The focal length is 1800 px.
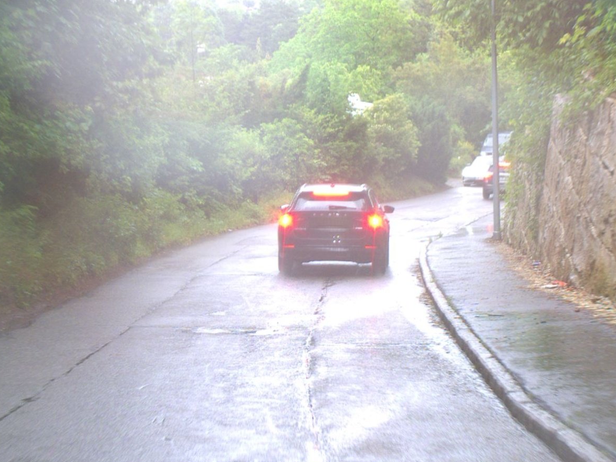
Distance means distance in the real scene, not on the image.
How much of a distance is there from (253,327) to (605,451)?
9529mm

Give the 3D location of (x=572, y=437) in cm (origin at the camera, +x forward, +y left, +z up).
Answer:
(1021, -149, -116)

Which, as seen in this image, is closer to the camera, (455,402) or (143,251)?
(455,402)

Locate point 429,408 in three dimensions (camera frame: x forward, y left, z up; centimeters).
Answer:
(1233, -83, -121)

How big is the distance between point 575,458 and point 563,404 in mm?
1613

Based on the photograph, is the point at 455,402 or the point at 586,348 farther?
the point at 586,348

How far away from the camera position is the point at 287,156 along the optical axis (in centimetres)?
5683

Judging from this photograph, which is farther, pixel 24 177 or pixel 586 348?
pixel 24 177

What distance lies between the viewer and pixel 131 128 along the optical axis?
2794cm

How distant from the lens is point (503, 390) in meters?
13.3

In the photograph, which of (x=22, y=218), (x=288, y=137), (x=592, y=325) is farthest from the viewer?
(x=288, y=137)

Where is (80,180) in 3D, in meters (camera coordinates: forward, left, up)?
(27.62, 3.50, 0.77)

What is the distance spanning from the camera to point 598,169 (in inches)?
872

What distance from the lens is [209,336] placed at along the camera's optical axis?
58.9 ft

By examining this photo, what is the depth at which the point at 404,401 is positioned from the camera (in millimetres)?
12632

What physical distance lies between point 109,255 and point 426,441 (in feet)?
55.1

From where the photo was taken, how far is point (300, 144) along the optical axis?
5644 centimetres

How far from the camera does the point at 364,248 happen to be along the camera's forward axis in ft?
91.6

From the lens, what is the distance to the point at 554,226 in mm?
28017

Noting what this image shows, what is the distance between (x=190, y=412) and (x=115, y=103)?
538 inches

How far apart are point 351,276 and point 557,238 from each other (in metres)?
3.39

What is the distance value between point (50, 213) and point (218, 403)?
1400cm

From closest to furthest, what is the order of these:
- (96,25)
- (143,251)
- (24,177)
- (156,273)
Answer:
(24,177)
(96,25)
(156,273)
(143,251)
